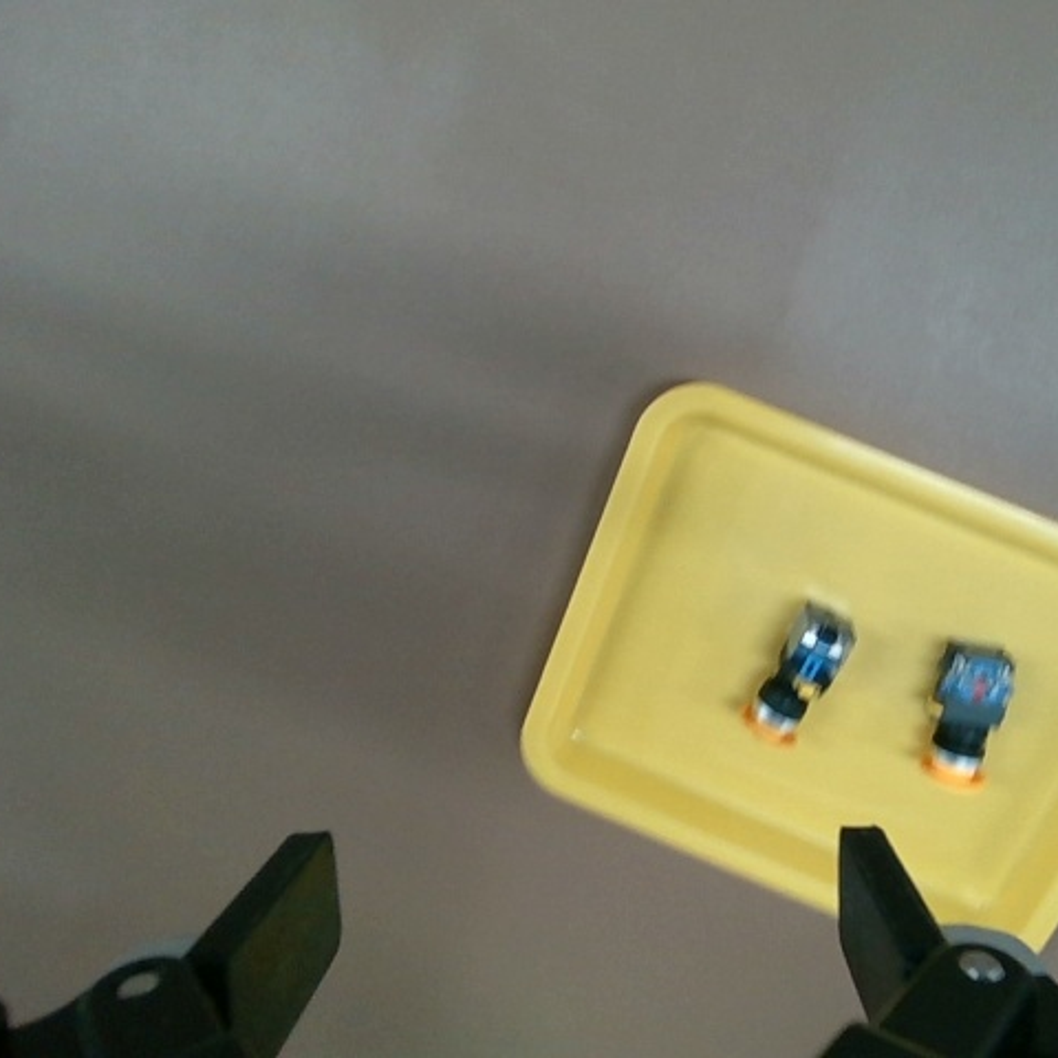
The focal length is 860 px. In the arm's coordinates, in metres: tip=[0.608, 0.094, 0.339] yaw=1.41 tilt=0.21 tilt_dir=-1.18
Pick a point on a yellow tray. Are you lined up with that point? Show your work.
Yellow tray: at (750, 512)
Where the gripper would land: (725, 504)
Error right in the image: about 0.014 m
Error up in the image: about -0.005 m
Image right, in the arm's axes = (cos(yaw), sin(yaw)) = (cos(1.41), sin(1.41)) = (0.160, 0.987)
Image up, in the arm's axes = (-sin(yaw), cos(yaw)) = (-0.987, 0.160)
Move = error right * image right + error up * image up = 0.014 * (0.160, 0.987) + (-0.005) * (-0.987, 0.160) = (0.007, 0.013) m
Target = tip + move = (0.608, 0.094) + (0.007, 0.013) = (0.615, 0.107) m
Distance to move = sqrt(0.007^2 + 0.013^2) = 0.015 m
Lined up (within 0.02 m)? 0.015 < 0.02, so yes
